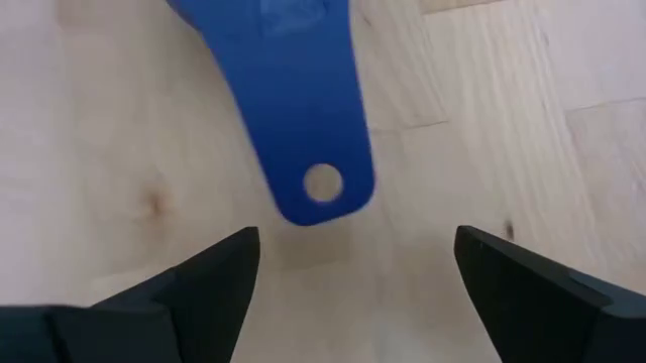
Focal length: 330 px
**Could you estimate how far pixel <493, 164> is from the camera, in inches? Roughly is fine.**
5 inches

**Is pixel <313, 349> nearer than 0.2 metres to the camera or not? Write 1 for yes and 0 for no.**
1

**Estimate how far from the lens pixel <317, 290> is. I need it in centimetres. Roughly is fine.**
11 centimetres

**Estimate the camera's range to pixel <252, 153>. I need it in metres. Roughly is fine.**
0.12 metres

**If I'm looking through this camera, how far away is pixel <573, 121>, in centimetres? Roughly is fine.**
12 centimetres

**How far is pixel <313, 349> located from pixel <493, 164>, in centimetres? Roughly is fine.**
9 centimetres

